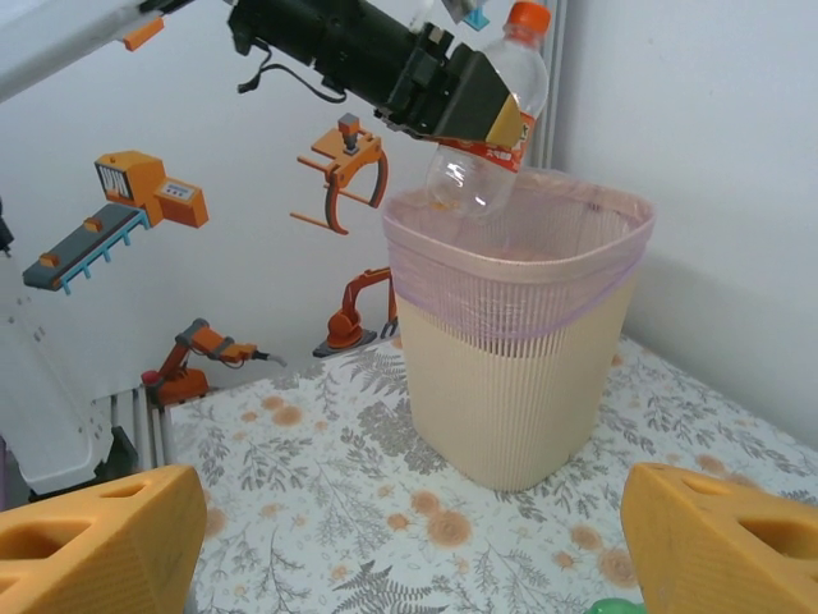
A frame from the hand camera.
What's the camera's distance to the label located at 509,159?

I'd estimate 372 millimeters.

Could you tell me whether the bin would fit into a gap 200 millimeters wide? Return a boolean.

False

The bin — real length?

Roughly 371 millimeters at its longest.

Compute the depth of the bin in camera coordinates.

Maybe 435 millimeters.

